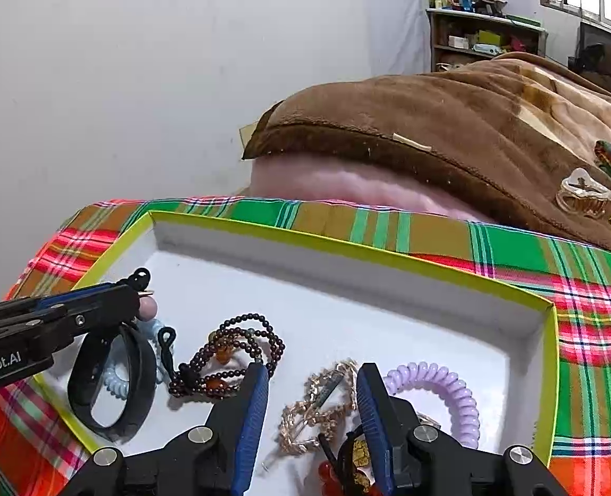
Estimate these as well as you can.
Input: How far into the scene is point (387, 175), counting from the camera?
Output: 11.4 in
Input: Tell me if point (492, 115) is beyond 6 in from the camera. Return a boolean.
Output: True
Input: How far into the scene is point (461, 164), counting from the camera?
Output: 10.7 in
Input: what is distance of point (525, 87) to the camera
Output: 18.1 in
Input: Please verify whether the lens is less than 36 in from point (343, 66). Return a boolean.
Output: False
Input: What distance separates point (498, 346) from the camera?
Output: 5.5 in
